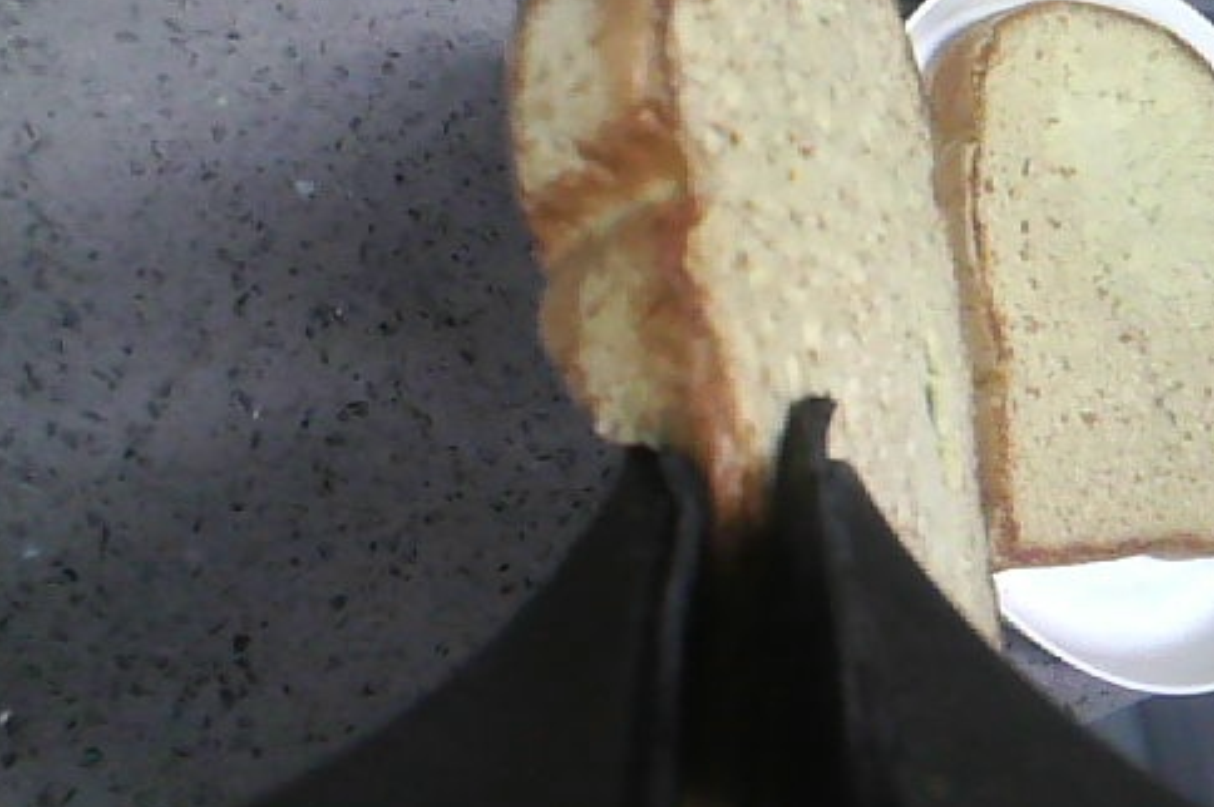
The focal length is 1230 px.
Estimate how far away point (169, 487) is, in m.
0.20
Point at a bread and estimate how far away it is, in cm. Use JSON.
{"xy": [1142, 432], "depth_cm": 29.2}
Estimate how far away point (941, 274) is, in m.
0.16
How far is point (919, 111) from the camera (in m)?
0.17
